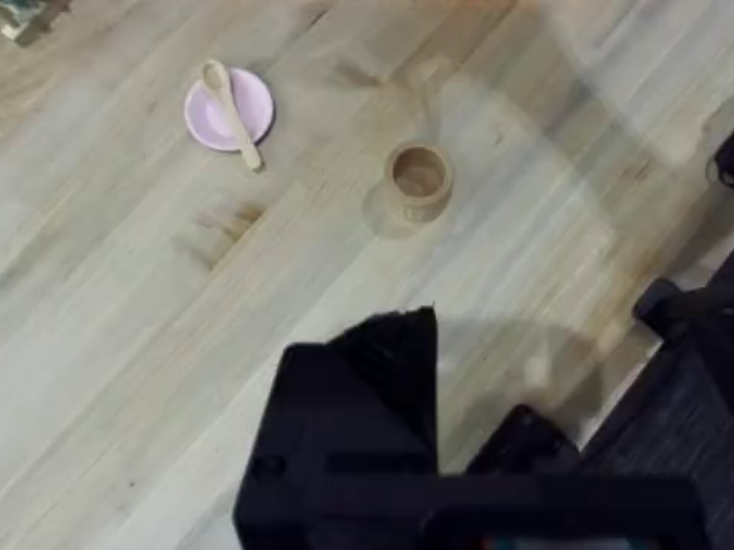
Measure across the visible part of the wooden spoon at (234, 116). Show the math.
Real size: about 11.6 cm
Opposite edges: (207, 61), (262, 170)
Apparent size = sqrt((262 - 207)^2 + (170 - 61)^2) = 122 px
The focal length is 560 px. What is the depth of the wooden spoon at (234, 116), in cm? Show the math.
Depth = focal length * real size / apparent size = 560 * 11.6 / 122 = 53.2 cm
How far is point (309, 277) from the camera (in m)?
0.501
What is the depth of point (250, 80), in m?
0.514
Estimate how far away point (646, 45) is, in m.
0.550
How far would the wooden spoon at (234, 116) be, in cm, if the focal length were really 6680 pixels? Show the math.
Depth = focal length * real size / apparent size = 6680 * 11.6 / 122 = 635.1 cm
